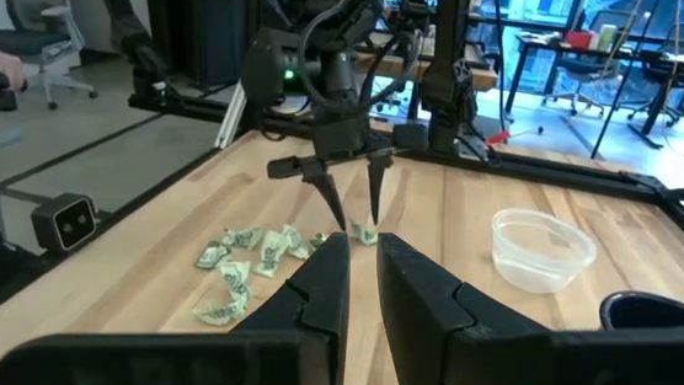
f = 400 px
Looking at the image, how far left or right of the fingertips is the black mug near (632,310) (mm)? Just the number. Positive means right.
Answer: 211
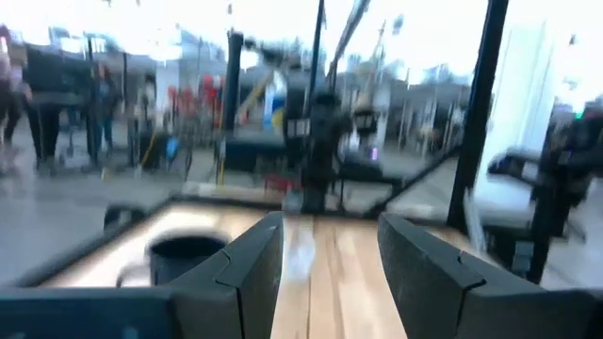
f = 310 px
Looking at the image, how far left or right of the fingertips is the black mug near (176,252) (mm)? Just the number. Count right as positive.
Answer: -165
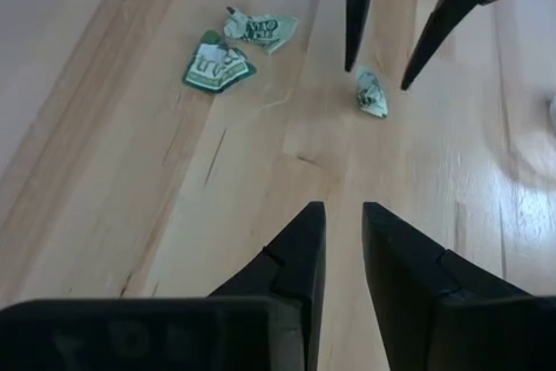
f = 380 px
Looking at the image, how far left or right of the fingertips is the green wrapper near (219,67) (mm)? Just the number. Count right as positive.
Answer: -66
